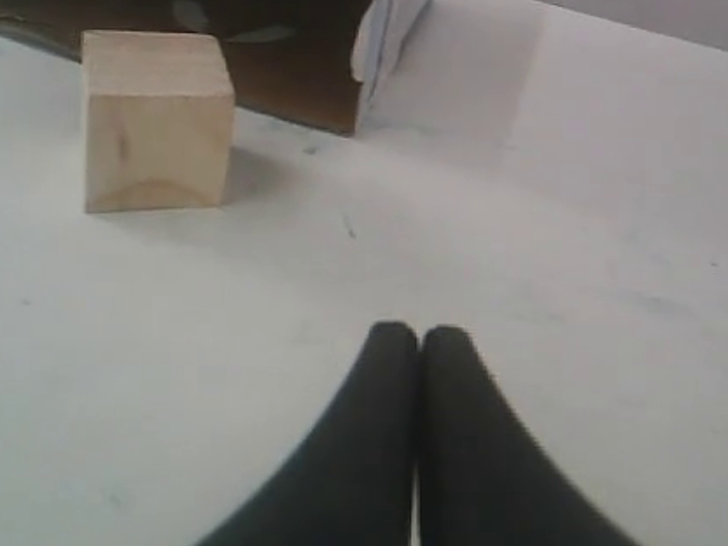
Please work out how wide the cube is.
=> 6.0 centimeters
Could you estimate how far the cube is from the camera?
=> 36.7 centimeters
